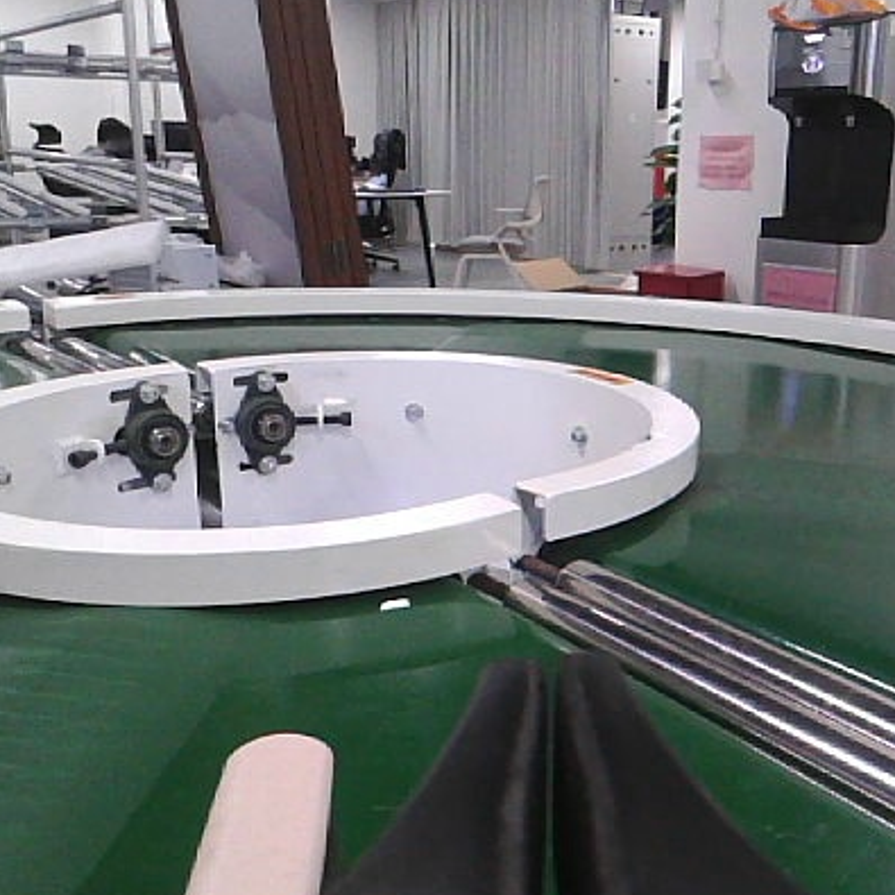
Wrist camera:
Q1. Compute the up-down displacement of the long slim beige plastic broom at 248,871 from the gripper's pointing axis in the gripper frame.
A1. down: 15.8 centimeters

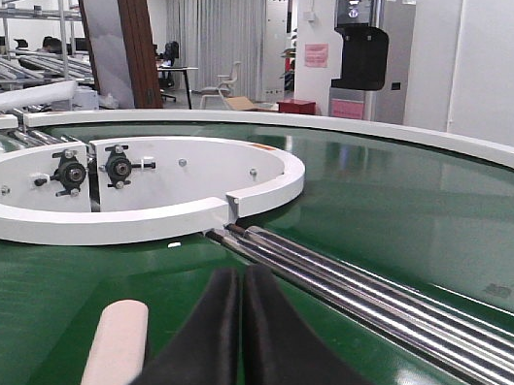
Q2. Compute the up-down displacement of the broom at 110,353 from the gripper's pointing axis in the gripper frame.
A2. down: 15.9 centimeters

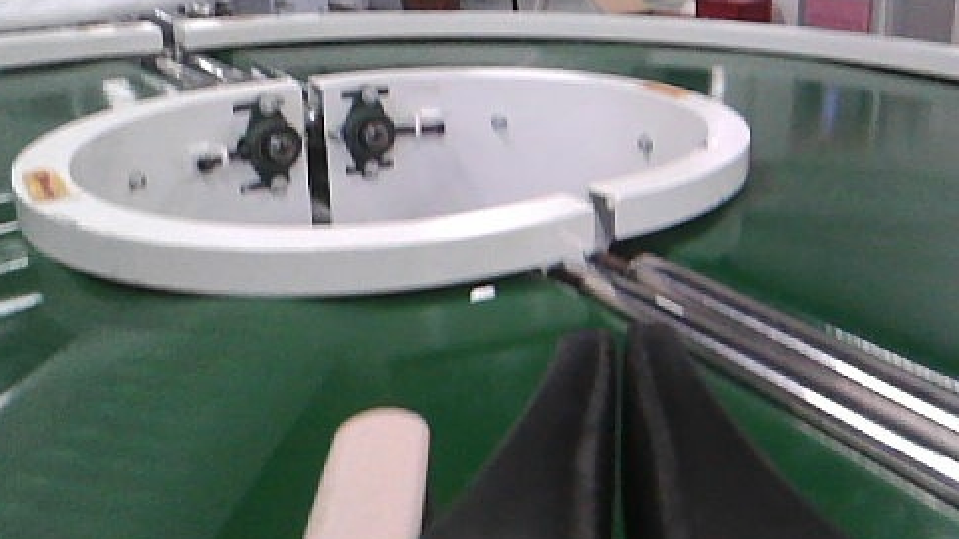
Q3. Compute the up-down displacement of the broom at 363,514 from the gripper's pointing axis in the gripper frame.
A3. down: 16.4 centimeters

